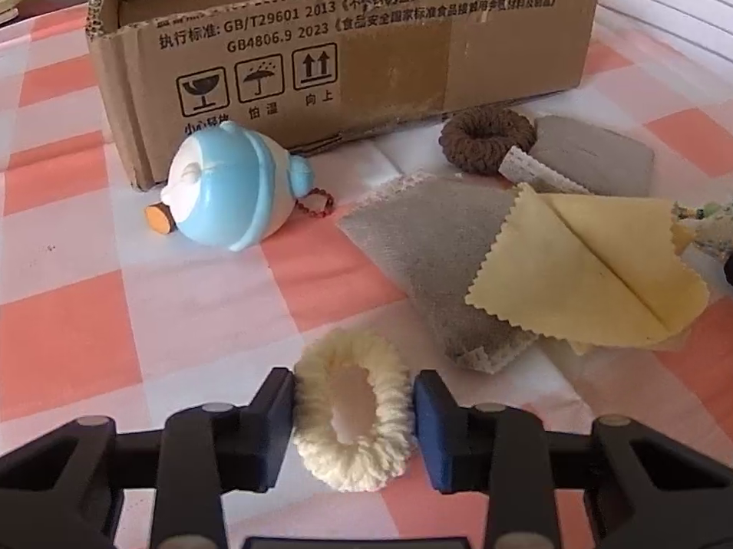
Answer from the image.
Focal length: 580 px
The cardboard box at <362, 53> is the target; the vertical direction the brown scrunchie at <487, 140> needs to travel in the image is up.
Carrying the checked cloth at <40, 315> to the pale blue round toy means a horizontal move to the right in the frame.
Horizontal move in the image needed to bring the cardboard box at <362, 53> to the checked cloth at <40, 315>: left.
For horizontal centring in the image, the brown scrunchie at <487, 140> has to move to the left.
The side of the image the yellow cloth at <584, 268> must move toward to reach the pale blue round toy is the left.
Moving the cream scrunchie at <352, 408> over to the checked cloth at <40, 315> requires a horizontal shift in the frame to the left.
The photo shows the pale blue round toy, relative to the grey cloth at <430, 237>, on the left.
